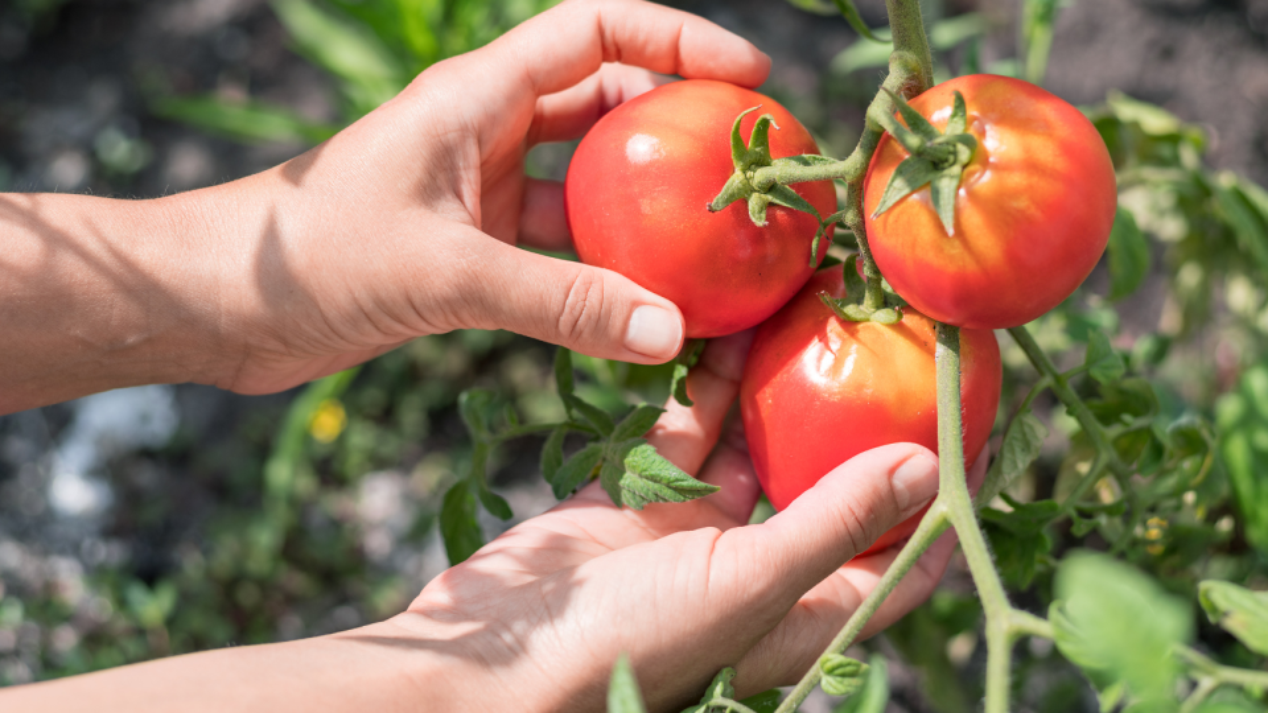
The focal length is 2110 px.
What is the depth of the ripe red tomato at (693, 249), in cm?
53.9
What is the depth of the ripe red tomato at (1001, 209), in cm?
49.4
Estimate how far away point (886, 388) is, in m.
0.54
